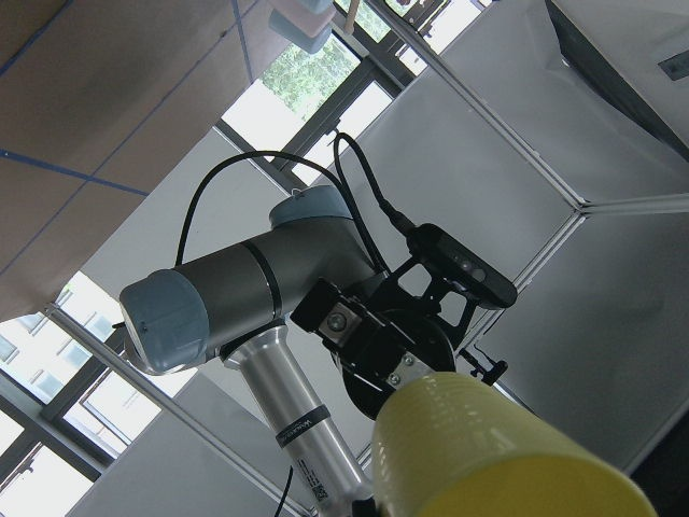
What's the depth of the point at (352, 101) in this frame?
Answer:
Around 2790 millimeters.
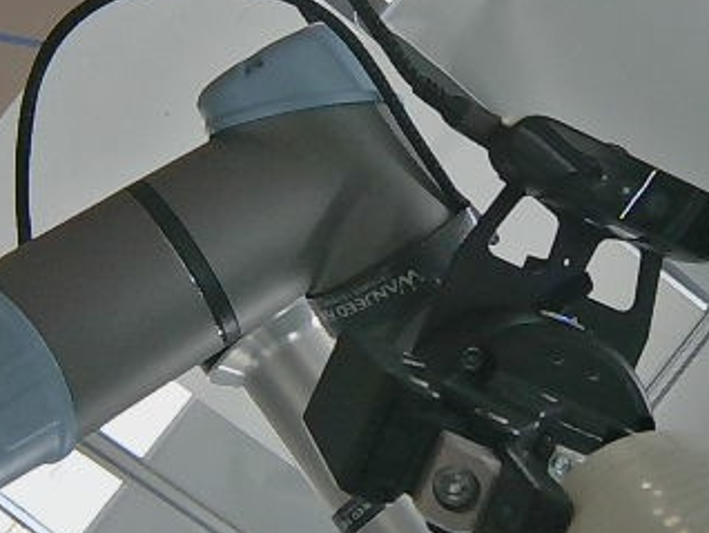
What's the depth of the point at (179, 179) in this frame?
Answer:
Around 436 millimeters.
